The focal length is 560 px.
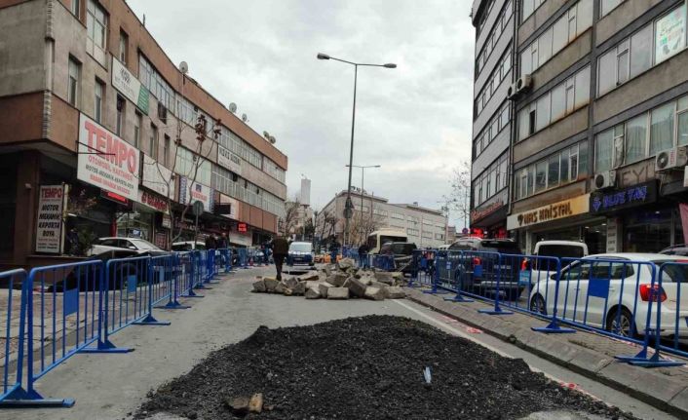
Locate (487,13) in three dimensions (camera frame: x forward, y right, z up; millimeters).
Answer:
(41625, 10694, 14645)

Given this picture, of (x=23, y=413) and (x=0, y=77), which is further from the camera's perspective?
(x=0, y=77)

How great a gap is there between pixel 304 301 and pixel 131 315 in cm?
543

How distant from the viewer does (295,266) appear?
29297 millimetres

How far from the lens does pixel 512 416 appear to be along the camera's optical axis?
4.52m

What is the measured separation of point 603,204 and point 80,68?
20.0m

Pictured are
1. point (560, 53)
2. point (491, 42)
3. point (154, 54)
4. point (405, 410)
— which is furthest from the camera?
point (491, 42)

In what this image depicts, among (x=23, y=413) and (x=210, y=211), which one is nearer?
(x=23, y=413)

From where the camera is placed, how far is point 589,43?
23.2m

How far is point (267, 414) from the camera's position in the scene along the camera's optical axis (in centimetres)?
439

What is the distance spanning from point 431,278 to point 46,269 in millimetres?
11928

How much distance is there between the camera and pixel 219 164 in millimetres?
44938

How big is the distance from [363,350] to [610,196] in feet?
56.9

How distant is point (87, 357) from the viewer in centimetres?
672

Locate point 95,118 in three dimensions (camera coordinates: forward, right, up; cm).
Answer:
(2264, -1004, 371)

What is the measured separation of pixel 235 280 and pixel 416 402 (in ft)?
51.2

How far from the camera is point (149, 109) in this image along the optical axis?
98.5 feet

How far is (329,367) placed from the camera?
17.7 ft

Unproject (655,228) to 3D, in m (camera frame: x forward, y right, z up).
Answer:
(19.22, 10.69, -0.64)

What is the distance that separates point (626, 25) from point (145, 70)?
75.1ft

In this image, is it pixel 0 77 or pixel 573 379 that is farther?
pixel 0 77

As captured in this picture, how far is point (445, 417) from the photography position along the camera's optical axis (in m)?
4.34

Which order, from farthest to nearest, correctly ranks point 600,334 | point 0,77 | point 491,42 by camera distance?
point 491,42, point 0,77, point 600,334
